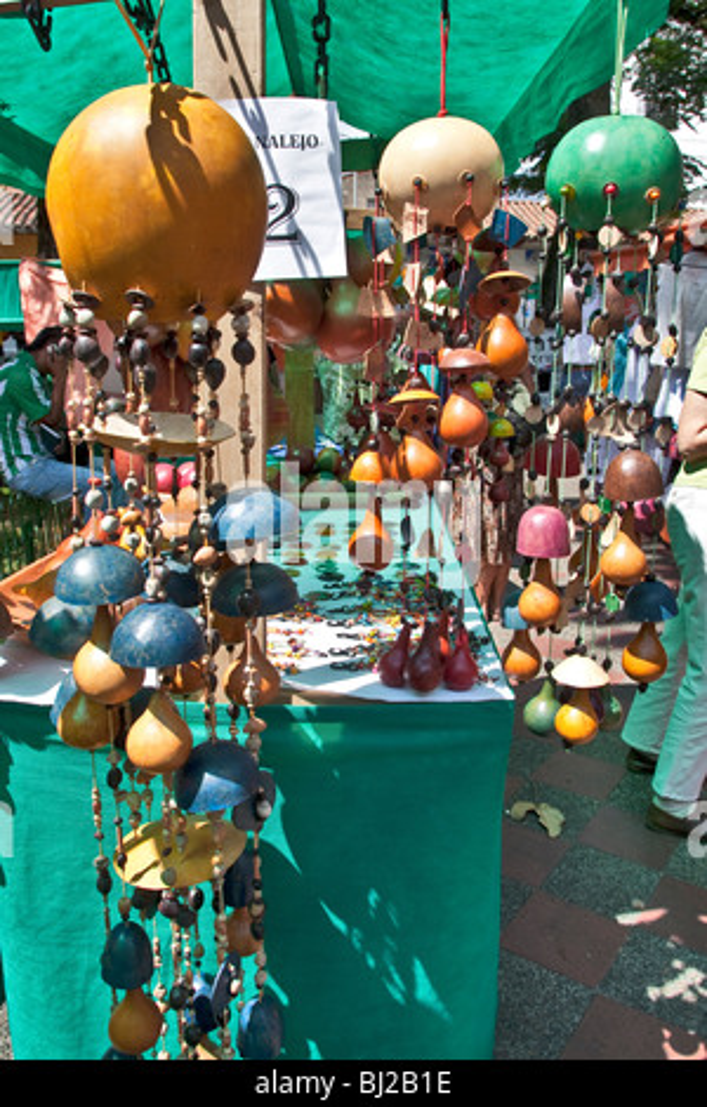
The actual length of the white paper sign is close to twenty-five centimetres.
The actual length of the hanging ornament cluster at pixel (x=166, y=573) is close to one hundred eleven centimetres.
The estimated width of the hanging ornament cluster at pixel (x=166, y=573) is twenty-six centimetres.
The camera sees the orange painted gourd at pixel (x=159, y=201) at a depth of one hundred ten centimetres.
Given the white paper sign and the hanging ornament cluster at pixel (x=166, y=573), the farther one from the lens is the white paper sign.
The true width of the orange painted gourd at pixel (x=159, y=201) is twenty-two centimetres.
